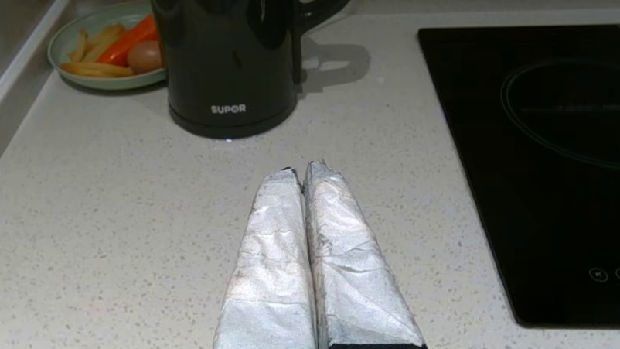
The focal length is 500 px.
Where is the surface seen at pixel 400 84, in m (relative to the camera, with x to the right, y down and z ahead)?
(0.100, -0.101, 0.600)

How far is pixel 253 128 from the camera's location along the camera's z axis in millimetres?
523

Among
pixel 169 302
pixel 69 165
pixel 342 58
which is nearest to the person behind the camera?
pixel 169 302

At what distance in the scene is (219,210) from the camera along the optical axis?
1.473 feet

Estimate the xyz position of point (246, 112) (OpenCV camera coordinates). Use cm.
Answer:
(-6.5, -6.1, 50.8)

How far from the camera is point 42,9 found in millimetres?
641

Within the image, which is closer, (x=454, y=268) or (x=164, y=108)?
(x=454, y=268)

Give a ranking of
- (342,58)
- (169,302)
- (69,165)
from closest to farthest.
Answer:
(169,302), (69,165), (342,58)

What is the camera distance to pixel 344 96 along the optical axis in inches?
22.88

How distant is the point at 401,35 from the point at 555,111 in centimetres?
21.7

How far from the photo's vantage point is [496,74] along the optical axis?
23.95 inches

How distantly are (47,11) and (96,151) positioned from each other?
0.270m

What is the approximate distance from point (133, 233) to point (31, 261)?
8.8 cm

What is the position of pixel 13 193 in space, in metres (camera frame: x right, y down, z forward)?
(-0.286, 0.018, 0.458)

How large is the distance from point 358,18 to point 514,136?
29.3 cm

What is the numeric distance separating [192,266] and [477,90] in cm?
37.1

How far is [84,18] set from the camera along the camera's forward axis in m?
0.671

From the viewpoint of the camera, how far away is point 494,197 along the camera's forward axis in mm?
463

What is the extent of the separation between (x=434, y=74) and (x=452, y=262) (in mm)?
270

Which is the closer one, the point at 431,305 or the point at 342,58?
the point at 431,305

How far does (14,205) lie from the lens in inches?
17.61

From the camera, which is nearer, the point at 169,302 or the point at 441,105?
the point at 169,302

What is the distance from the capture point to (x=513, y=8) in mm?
722
